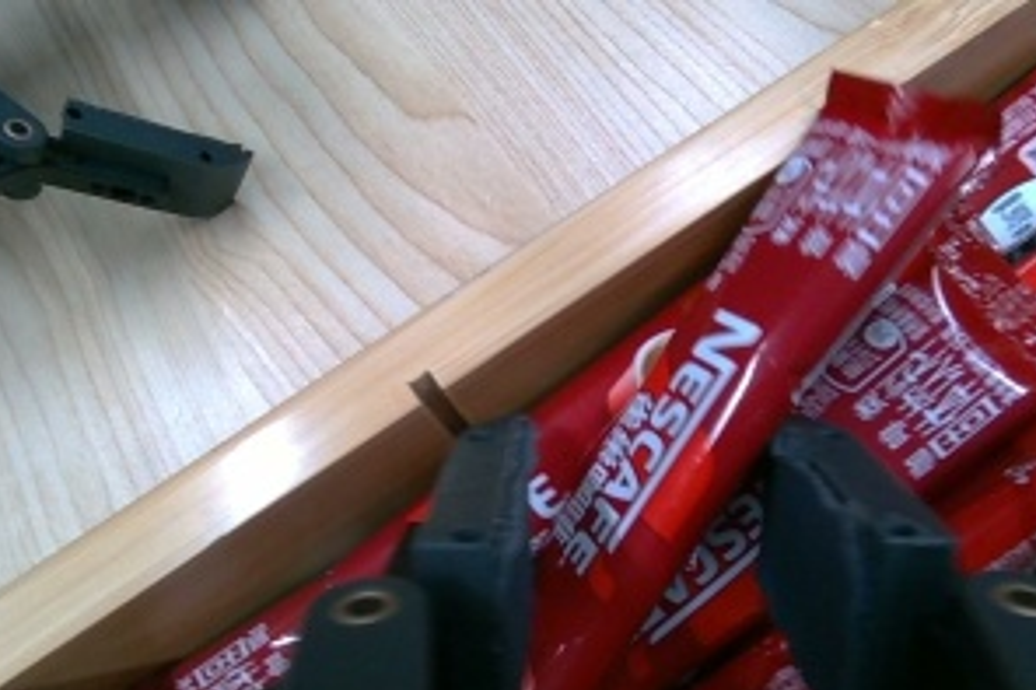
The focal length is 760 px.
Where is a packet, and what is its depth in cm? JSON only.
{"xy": [897, 141], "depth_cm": 8.2}
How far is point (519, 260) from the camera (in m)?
0.106
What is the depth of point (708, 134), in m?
0.108
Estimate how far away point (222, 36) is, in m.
0.223
